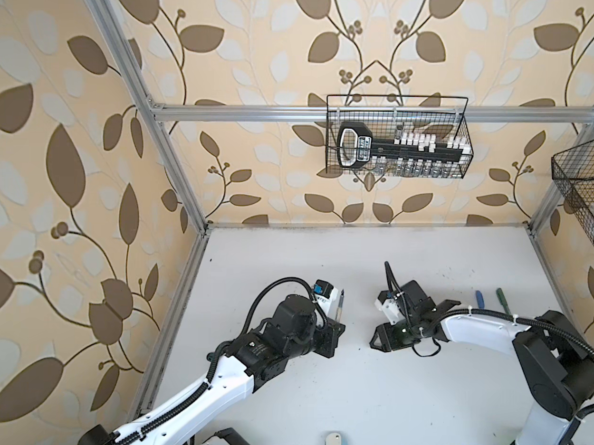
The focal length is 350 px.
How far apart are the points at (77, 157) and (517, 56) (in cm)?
100.3
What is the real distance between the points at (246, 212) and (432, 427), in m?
0.87
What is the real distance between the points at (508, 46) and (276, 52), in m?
0.55
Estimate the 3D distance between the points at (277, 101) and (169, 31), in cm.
27.7
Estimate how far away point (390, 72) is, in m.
0.86
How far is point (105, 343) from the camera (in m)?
0.79
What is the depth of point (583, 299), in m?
1.01
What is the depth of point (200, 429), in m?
0.49
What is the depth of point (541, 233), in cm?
124.1
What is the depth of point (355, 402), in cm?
85.2
